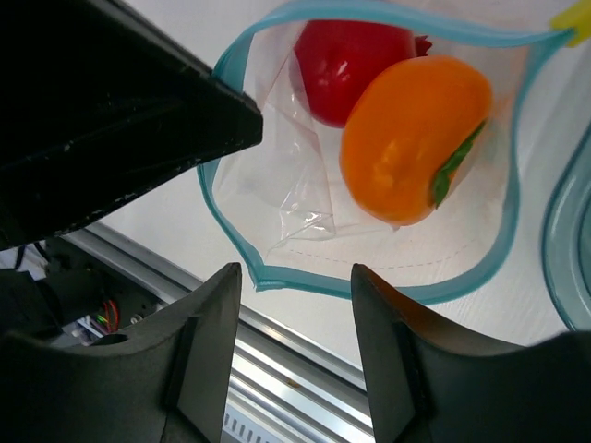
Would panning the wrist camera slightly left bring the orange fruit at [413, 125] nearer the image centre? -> No
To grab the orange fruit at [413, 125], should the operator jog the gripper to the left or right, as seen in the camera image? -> Right
